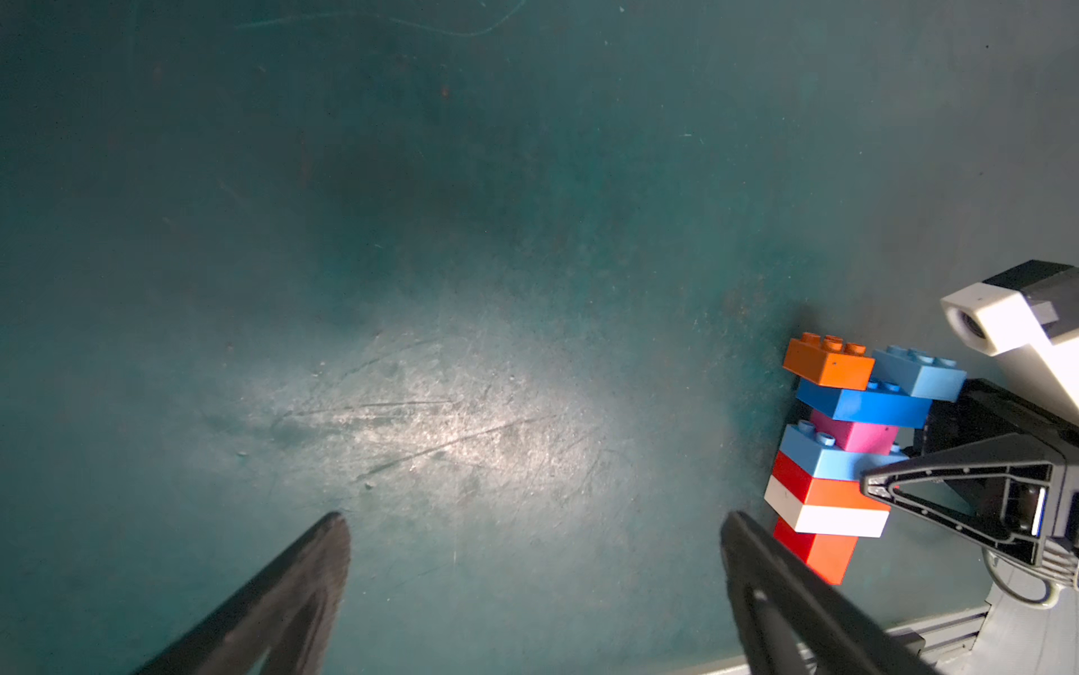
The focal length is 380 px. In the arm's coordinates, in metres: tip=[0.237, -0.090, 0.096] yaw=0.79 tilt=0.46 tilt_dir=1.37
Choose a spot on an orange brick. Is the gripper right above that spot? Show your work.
Orange brick: pixel (833, 364)
Where the gripper would land: (463, 408)
Offset right in the picture ≈ 0.213 m
Offset up in the picture ≈ 0.003 m
Picture right, in the arm's axes = (cos(yaw), sin(yaw)) = (cos(0.79), sin(0.79)) = (0.704, 0.710)
Picture up, in the arm's axes = (-sin(yaw), cos(yaw)) = (-0.710, 0.704)
Move = offset right × picture right + offset up × picture up = 0.213 × (0.704, 0.710) + 0.003 × (-0.710, 0.704) = (0.148, 0.153) m
New position = tip + move = (0.237, -0.090) + (0.148, 0.153) = (0.385, 0.063) m
Distance to move = √(0.148² + 0.153²) = 0.213 m
Lined up (within 0.02 m)? 0.213 ≥ 0.02, so no
